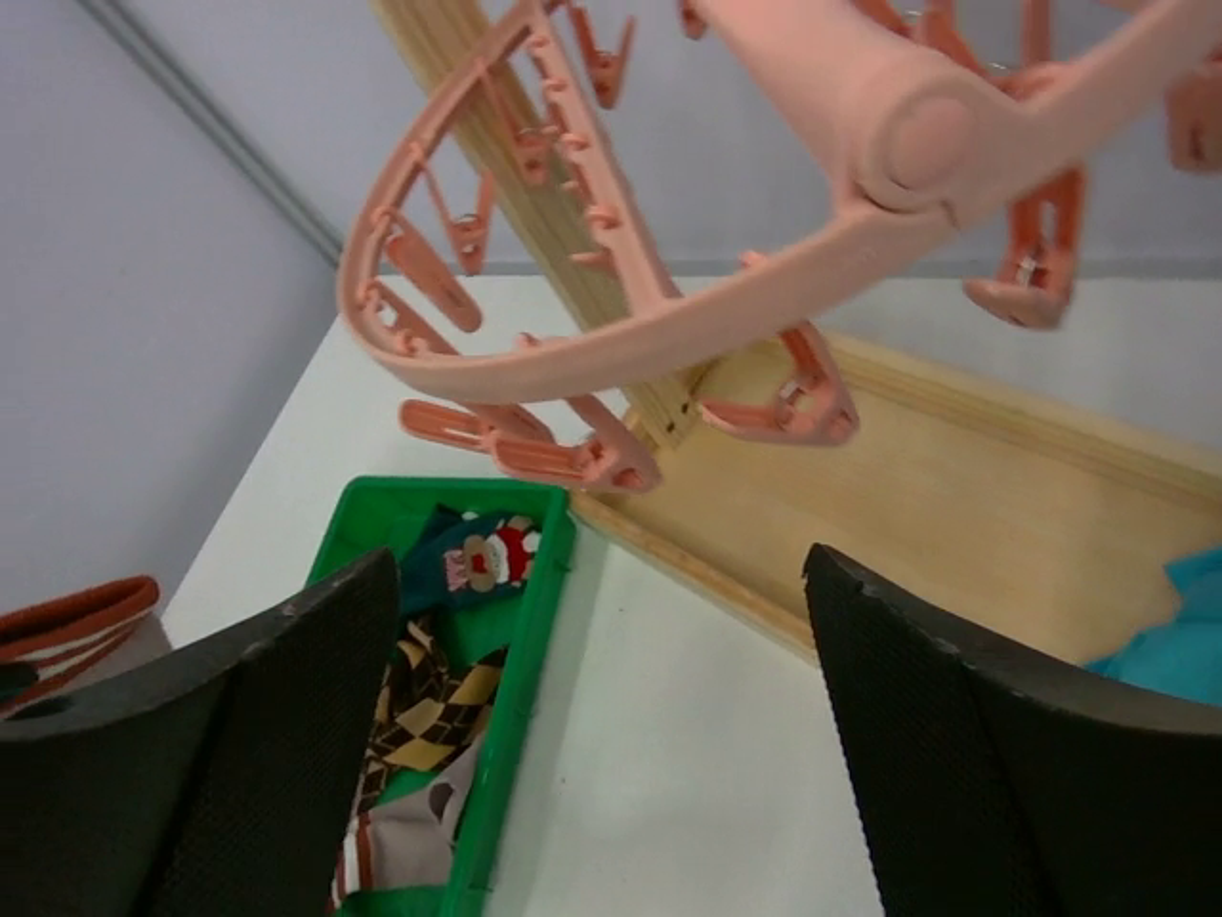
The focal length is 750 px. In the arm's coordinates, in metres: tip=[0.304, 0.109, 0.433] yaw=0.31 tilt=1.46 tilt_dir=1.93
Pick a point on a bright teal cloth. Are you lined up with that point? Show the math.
Bright teal cloth: at (1173, 658)
Spot straight below the gripper: (851, 826)
Error right in the image ≈ 0.140 m
Error up in the image ≈ 0.018 m
Image right, in the arm's axes = (cos(yaw), sin(yaw)) = (cos(0.31), sin(0.31)) = (0.952, 0.305)
Image up, in the arm's axes = (-sin(yaw), cos(yaw)) = (-0.305, 0.952)
Move = error right * image right + error up * image up = 0.140 * (0.952, 0.305) + 0.018 * (-0.305, 0.952) = (0.128, 0.060) m
New position = tip + move = (0.304, 0.109) + (0.128, 0.060) = (0.432, 0.169) m
Length of the move = sqrt(0.128^2 + 0.060^2) = 0.141 m
Lined up (within 0.02 m)? 0.141 >= 0.02, so no
